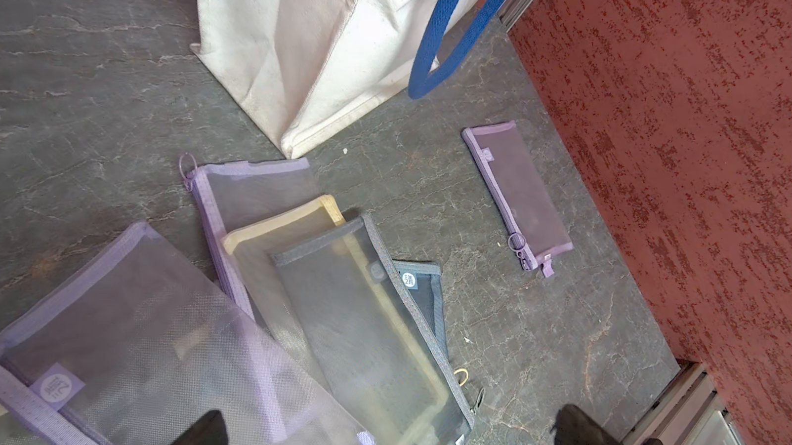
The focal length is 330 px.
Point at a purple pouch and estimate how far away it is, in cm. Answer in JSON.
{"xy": [539, 239], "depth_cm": 48.8}
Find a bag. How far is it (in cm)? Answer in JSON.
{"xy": [137, 350], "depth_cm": 22.8}
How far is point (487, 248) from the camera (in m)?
0.440
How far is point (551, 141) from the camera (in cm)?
60.8
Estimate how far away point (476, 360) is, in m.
0.371
